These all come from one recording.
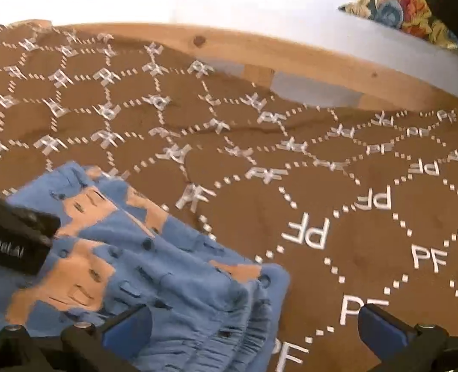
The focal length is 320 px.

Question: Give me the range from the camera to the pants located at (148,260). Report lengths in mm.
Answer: 174

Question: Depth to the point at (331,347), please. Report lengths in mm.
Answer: 163

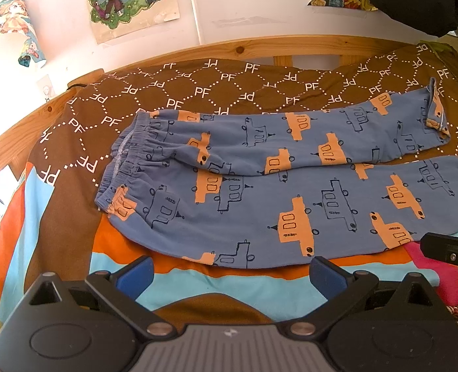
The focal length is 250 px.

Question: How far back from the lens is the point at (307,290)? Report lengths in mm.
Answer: 214

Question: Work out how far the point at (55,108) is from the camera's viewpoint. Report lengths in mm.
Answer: 448

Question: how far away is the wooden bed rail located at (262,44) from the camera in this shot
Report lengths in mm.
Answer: 517

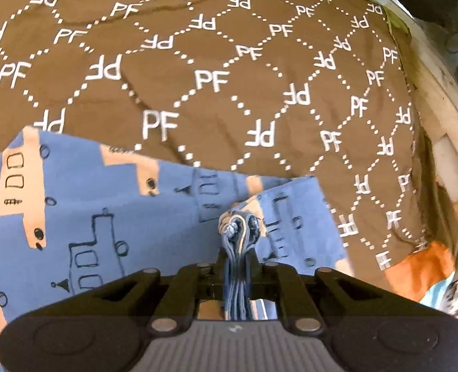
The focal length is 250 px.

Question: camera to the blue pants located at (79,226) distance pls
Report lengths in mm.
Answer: 142

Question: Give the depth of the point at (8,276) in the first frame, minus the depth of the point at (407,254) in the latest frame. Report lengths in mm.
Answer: -124

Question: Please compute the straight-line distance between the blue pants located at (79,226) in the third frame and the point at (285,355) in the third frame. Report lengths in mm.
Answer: 149

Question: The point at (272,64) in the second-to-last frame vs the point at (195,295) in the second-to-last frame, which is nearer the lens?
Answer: point at (195,295) in the second-to-last frame

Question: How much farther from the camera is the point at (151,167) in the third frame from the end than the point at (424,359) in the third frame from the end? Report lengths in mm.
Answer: 246

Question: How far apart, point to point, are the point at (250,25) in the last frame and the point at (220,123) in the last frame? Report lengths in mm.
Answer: 159

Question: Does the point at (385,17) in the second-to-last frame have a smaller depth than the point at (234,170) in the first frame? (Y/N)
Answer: N

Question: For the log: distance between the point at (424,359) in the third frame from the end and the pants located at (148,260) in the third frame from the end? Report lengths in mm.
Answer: 149

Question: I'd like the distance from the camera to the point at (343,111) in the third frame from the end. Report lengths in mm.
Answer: 411

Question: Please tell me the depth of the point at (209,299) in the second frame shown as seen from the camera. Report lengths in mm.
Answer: 198

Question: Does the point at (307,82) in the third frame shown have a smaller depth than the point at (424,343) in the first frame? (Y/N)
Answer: N

